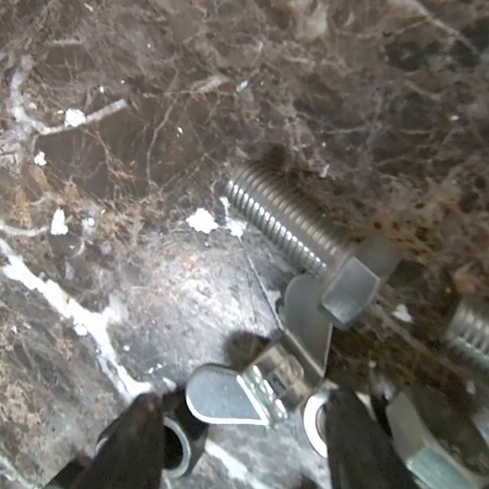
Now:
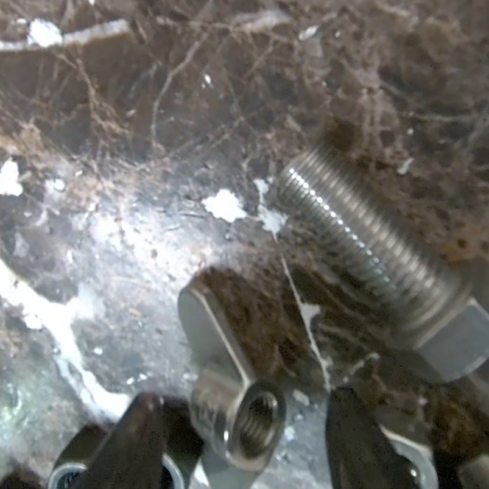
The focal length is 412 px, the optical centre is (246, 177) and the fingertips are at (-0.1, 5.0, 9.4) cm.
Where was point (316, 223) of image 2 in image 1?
[257, 223]
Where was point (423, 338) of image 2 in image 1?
[324, 294]
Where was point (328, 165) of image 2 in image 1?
[256, 174]
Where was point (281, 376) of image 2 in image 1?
[260, 354]
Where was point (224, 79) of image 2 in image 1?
[191, 128]
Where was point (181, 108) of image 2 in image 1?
[165, 154]
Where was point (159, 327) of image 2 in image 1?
[166, 323]
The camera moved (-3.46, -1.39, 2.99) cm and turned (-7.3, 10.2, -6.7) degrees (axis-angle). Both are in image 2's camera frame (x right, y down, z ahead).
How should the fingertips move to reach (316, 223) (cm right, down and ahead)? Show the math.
In image 1: (257, 223)
Lens distortion: small
Corrected for the turn = (257, 223) rotated by (7.3, -10.2, 6.7) degrees = (181, 167)
Parallax in x = 181 − 316 = -135 px
Pixels from centre = 181 − 246 = -65 px
Depth = (focal length × move right − pixels from centre × move ahead) ÷ parallax = (412 × (-3.46) − (-65) × 2.99) ÷ (-135) = (-1425.52 − (-194.35)) ÷ (-135) = -1231.17 ÷ (-135) = 9.1 cm
Right of the camera = (x − centre x) × depth ÷ focal length = (316 − 246) × 9.1 ÷ 412 = 1.5 cm
Down from the camera = (y − centre y) × depth ÷ focal length = (223 − 177) × 9.1 ÷ 412 = 1.0 cm
Offset = (right, down, depth) − fingertips = (1.5, 1.0, 9.1) − (-0.1, 5.0, 9.4) = (1.6, -4.0, -0.3) cm
Would closing now pinch that exact spot? no
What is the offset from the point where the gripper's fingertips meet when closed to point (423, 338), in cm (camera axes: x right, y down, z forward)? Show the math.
In image 1: (324, 294)
Lens distortion: small
Corrected for the turn = (324, 294) rotated by (7.3, -10.2, 6.7) degrees = (238, 241)
Parallax in x = 238 − 423 = -185 px
Pixels from centre = 238 − 246 = -8 px
Depth = (focal length × move right − pixels from centre × move ahead) ÷ parallax = (412 × (-3.46) − (-8) × 2.99) ÷ (-185) = (-1425.52 − (-23.92)) ÷ (-185) = -1401.6 ÷ (-185) = 7.6 cm
Right of the camera ≈ 3.3 cm
Down from the camera ≈ 2.8 cm
Offset = (right, down, depth) − fingertips = (3.3, 2.8, 7.6) − (-0.1, 5.0, 9.4) = (3.4, -2.2, -1.8) cm
Would closing now pinch that exact spot? no
